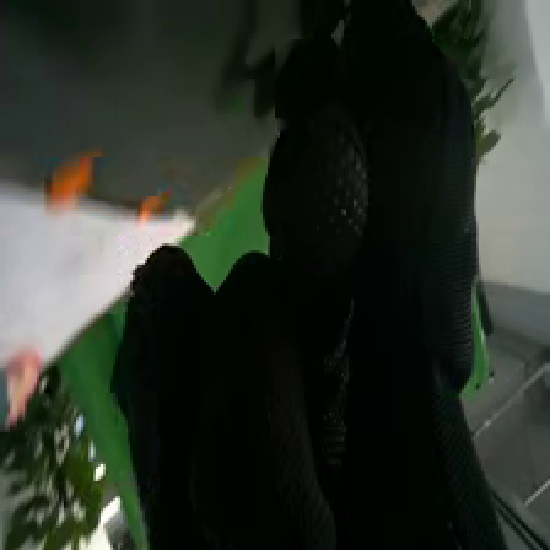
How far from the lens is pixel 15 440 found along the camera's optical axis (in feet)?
7.742

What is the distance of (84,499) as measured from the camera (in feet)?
8.159

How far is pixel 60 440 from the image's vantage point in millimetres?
2456

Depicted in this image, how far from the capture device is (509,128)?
2.404m

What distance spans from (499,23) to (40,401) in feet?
13.849

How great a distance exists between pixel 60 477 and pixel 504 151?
14.228 ft

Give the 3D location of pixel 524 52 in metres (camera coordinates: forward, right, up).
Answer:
(2.136, 1.911, 0.961)

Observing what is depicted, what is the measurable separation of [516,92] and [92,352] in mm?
3200

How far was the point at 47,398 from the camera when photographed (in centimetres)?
242.9

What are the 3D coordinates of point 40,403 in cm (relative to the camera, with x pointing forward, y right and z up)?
(241.3, -208.2, -64.6)

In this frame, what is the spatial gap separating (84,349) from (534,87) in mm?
3255

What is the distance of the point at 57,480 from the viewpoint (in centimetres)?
244.0

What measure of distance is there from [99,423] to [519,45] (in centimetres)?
320.1

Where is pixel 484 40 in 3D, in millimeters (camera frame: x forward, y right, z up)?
(2285, 1724, 1089)

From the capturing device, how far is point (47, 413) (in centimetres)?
242.8

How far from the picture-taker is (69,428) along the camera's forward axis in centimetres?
247.7

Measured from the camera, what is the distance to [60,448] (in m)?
2.454
